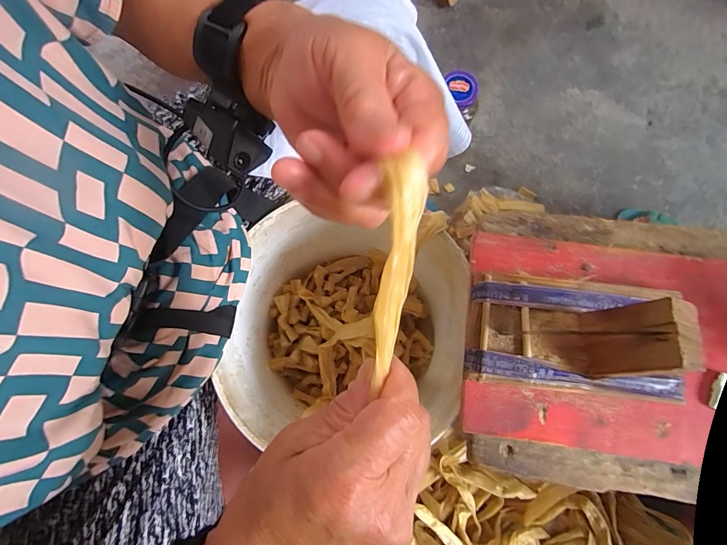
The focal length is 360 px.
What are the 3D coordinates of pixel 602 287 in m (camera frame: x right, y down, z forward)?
(0.193, 0.012, 0.290)

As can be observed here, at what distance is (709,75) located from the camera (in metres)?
0.858

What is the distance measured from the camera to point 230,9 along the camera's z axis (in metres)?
0.205

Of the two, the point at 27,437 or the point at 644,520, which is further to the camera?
the point at 644,520

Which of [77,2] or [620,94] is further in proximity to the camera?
[620,94]

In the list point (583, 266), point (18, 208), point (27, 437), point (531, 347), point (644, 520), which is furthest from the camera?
point (644, 520)

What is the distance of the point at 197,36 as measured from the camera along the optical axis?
21.5 cm

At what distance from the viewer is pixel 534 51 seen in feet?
2.835

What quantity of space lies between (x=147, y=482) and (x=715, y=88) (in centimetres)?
132.7

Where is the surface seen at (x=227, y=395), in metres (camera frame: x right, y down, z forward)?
(-0.141, 0.127, 0.374)

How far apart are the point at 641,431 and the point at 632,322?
108 mm

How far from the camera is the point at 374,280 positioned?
0.605m

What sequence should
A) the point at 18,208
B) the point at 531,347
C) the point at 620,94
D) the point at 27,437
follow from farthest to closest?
the point at 620,94
the point at 531,347
the point at 27,437
the point at 18,208

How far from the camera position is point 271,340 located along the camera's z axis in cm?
56.8

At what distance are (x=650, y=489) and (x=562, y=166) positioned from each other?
2.347 feet

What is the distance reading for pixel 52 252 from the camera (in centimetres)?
19.9

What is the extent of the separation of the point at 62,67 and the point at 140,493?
1.132 feet

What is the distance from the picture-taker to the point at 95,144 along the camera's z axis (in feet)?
0.709

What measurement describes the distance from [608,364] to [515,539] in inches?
19.76

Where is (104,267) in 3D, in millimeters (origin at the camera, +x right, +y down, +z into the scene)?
(-161, -3, 223)

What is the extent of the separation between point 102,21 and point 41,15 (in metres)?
0.038

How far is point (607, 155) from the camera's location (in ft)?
2.690

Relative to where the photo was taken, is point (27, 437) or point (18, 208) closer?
point (18, 208)
